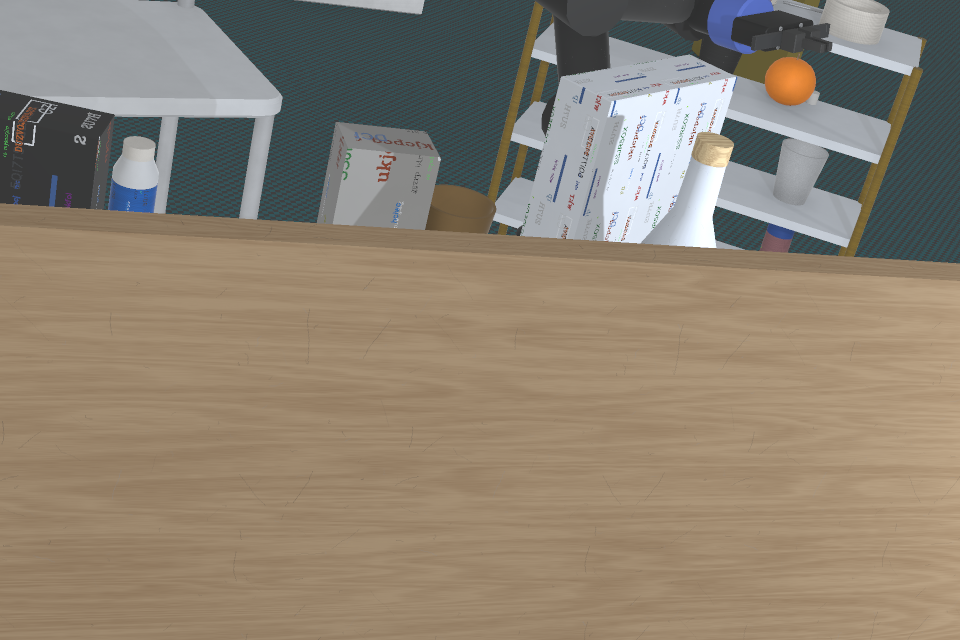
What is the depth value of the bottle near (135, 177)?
4.9 ft
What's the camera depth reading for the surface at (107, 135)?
4.6 ft
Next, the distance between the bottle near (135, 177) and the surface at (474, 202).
1.1 ft
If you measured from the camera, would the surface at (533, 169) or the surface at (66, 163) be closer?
the surface at (66, 163)
